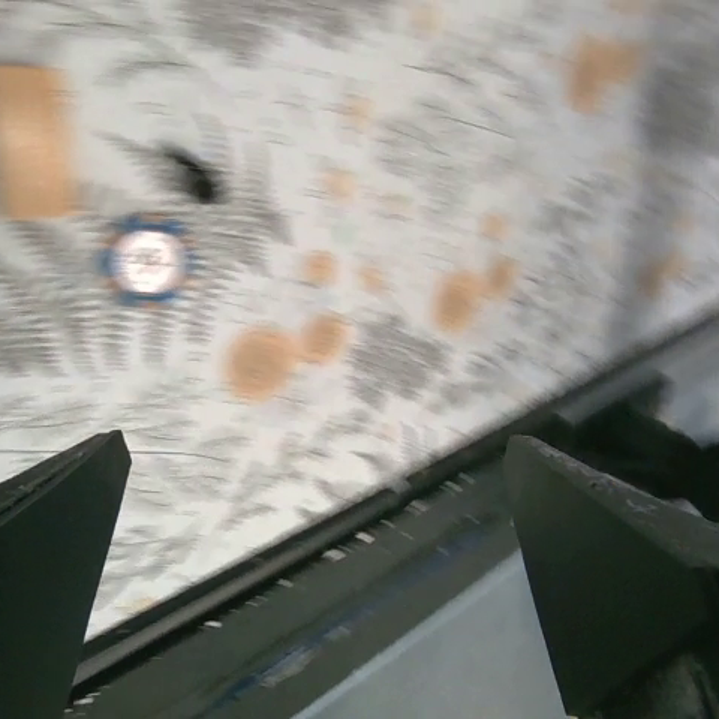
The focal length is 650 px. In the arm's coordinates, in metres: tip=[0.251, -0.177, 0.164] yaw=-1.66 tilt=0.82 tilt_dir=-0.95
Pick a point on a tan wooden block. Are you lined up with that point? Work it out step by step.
Tan wooden block: at (26, 108)
Going straight down, the gripper lands at: (79, 306)
Gap right in the picture ~ -0.013 m
Gap up in the picture ~ 0.074 m
Picture right, in the arm's axes = (cos(yaw), sin(yaw)) = (cos(-1.66), sin(-1.66)) = (-0.089, -0.996)
Picture up, in the arm's axes = (-sin(yaw), cos(yaw)) = (0.996, -0.089)
Move = gap right * picture right + gap up * picture up = -0.013 * (-0.089, -0.996) + 0.074 * (0.996, -0.089) = (0.075, 0.006) m
Target = tip + move = (0.251, -0.177) + (0.075, 0.006) = (0.326, -0.171) m
Length of the move = sqrt(0.075**2 + 0.006**2) = 0.075 m
Lined up (within 0.02 m)? 0.075 >= 0.02, so no
